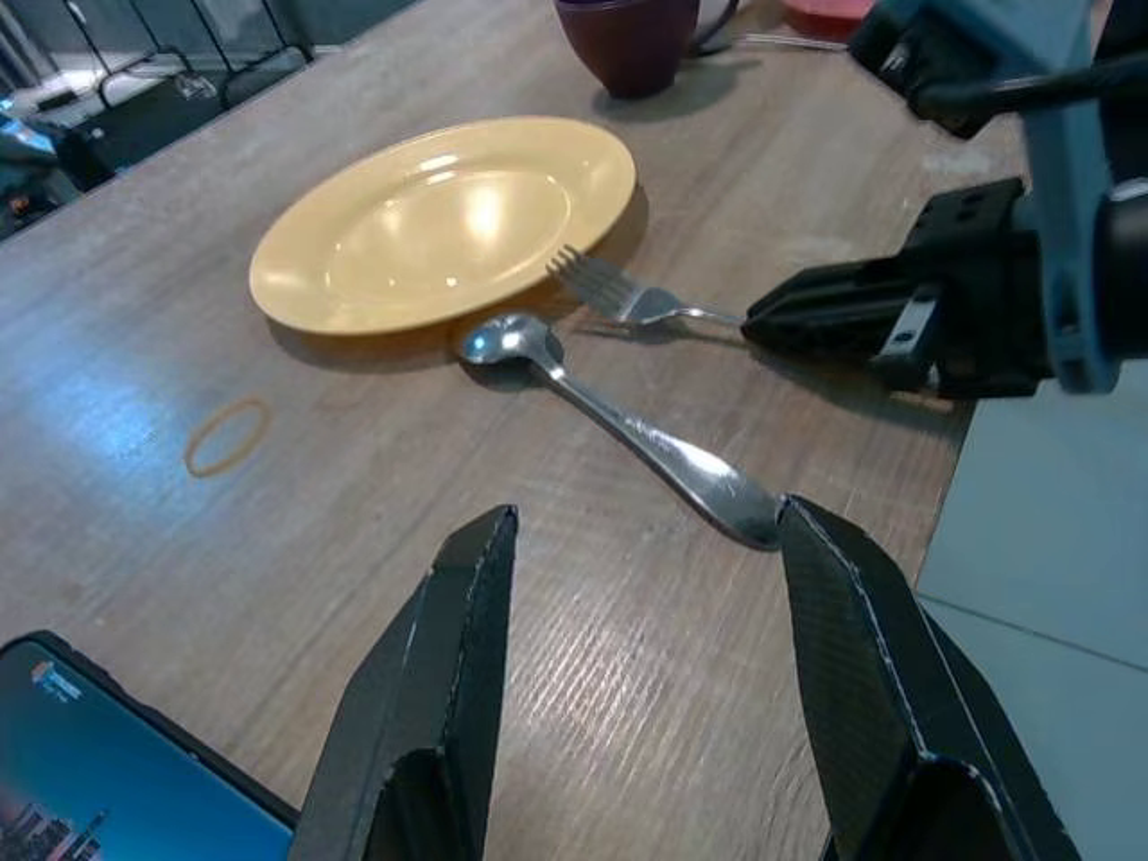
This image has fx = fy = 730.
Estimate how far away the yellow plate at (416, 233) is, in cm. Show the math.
Actual size: about 20.9 cm
Edge pixels: (252, 288), (631, 161)
Size in the image = sqrt((631 - 252)^2 + (288 - 161)^2) = 400 px
Depth = focal length * actual size / size in the image = 730 * 20.9 / 400 = 38.1 cm
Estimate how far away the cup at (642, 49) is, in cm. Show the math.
Actual size: about 7.3 cm
Edge pixels: (574, 49), (687, 49)
Size in the image = 687 - 574 = 113 px
Depth = focal length * actual size / size in the image = 730 * 7.3 / 113 = 47.2 cm
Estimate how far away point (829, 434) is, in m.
0.250
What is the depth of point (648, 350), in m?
0.301
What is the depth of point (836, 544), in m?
0.088
